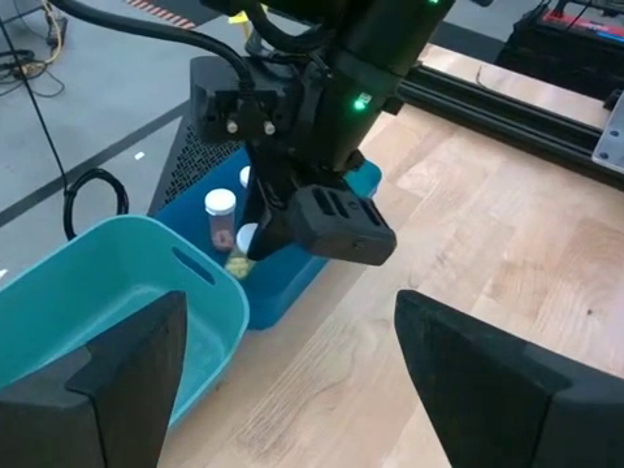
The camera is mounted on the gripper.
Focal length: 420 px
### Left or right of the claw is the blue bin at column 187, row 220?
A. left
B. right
A

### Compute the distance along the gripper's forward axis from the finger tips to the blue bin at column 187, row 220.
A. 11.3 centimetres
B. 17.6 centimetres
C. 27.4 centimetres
C

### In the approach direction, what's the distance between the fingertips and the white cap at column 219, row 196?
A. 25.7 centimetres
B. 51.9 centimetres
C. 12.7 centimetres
A

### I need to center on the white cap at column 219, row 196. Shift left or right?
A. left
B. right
A

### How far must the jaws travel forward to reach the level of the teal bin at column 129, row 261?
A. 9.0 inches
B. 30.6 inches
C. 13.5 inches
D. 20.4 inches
A

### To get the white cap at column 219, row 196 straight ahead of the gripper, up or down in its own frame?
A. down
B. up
A

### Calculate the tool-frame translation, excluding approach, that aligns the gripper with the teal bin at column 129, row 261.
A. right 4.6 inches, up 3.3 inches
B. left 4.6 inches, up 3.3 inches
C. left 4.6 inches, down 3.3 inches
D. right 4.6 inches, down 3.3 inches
C

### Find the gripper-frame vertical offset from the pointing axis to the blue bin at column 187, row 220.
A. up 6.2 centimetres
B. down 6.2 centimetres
B

